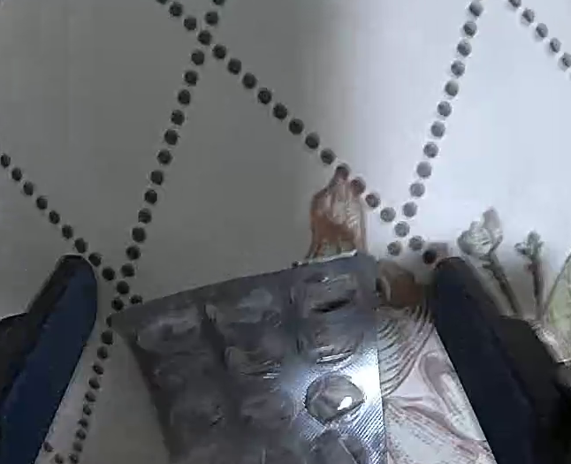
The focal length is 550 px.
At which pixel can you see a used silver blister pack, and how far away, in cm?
(267, 388), 12.8 cm

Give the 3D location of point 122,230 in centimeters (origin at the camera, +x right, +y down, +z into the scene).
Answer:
(-3.9, 0.0, 12.8)

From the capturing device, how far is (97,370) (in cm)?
13.5

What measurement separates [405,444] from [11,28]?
0.480 ft

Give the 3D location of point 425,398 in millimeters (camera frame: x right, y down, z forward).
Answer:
(34, 42, 128)

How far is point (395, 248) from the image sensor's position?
0.124 meters

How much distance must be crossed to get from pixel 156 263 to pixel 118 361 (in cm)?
2.9

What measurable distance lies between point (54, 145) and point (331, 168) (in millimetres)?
68

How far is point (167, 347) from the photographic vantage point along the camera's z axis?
0.418ft

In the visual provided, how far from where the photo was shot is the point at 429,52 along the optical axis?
0.377ft

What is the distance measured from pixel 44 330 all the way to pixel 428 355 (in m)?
0.085

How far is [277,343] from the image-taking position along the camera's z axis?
125 mm

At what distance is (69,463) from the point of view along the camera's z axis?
0.143 m

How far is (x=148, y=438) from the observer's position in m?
0.138

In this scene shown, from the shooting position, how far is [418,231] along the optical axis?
12.4cm
